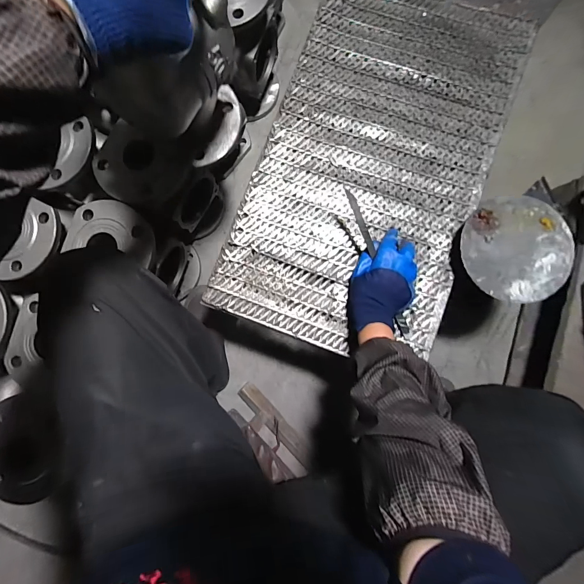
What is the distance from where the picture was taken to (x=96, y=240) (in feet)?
1.626

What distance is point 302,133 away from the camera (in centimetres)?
58.3

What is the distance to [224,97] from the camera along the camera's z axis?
1.604ft

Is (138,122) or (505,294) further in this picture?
(505,294)

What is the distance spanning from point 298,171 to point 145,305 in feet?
1.215

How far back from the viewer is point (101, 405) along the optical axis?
1.062 ft

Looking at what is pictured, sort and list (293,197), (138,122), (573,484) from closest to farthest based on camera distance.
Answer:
1. (573,484)
2. (138,122)
3. (293,197)

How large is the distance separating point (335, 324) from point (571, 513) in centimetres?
33.5

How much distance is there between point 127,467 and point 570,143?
109.5cm

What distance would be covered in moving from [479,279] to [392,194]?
0.658 feet

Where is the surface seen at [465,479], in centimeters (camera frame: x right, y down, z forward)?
(14.6, 15.8, 29.0)

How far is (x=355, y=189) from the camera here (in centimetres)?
58.0

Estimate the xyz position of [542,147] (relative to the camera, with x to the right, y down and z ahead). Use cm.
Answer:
(62.0, -36.2, 82.7)

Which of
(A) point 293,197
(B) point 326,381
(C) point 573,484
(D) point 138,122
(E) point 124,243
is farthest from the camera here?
(B) point 326,381

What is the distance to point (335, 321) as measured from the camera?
22.18 inches

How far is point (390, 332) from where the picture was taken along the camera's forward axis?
499 millimetres

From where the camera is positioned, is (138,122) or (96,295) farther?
(138,122)

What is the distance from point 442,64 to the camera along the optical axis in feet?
1.919

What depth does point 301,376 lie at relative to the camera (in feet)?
2.477

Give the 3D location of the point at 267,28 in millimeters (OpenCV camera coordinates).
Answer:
(-50, -528, 619)

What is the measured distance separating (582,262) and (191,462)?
75.8cm

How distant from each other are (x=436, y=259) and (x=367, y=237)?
13.9 cm

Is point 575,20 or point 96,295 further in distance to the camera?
point 575,20
